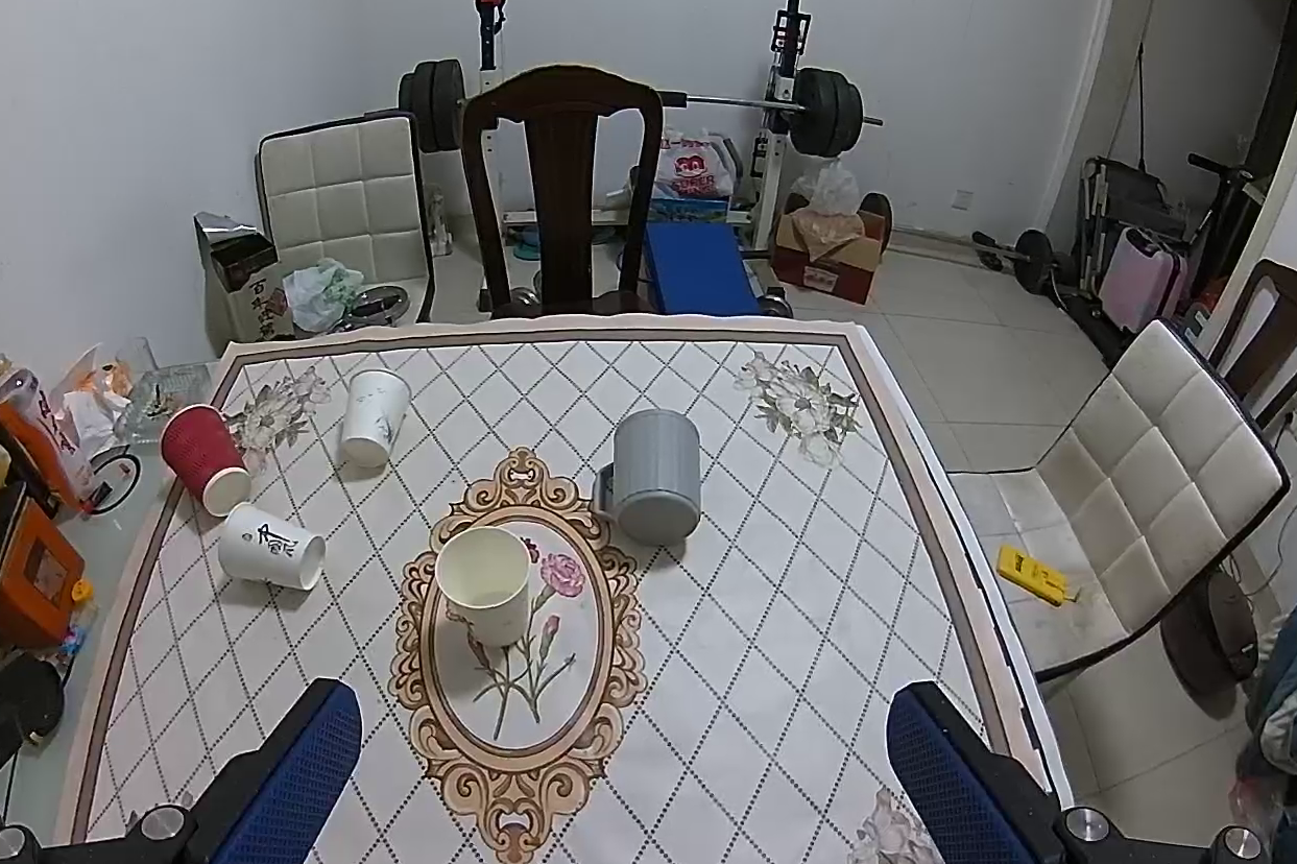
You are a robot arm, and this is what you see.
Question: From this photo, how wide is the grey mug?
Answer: 0.082 m

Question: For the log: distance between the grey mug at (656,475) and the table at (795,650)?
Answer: 0.194 m

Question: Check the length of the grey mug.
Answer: 0.126 m

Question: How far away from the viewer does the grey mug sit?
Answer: 0.554 m

